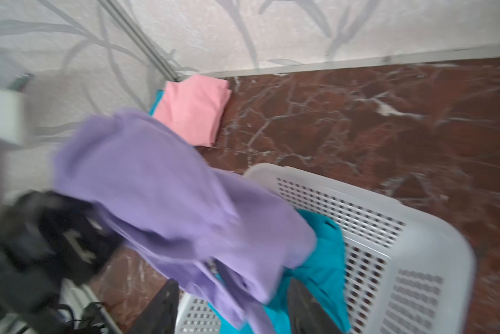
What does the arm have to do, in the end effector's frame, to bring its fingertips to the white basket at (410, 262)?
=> Right: 0.229 metres, down: 0.114 metres and forward: 0.110 metres.
